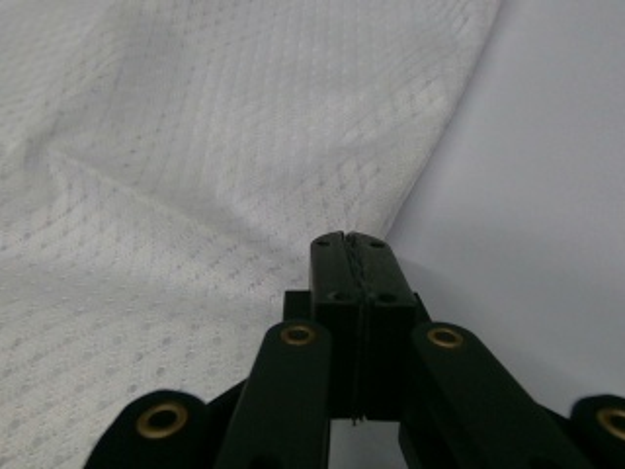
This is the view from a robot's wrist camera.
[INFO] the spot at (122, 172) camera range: 15 centimeters.
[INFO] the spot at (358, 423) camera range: 8 centimeters.
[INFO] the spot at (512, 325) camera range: 11 centimeters.
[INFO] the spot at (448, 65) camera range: 16 centimeters.
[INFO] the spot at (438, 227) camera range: 12 centimeters.
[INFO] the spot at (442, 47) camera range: 16 centimeters.
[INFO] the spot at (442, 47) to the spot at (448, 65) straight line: 1 centimeter.
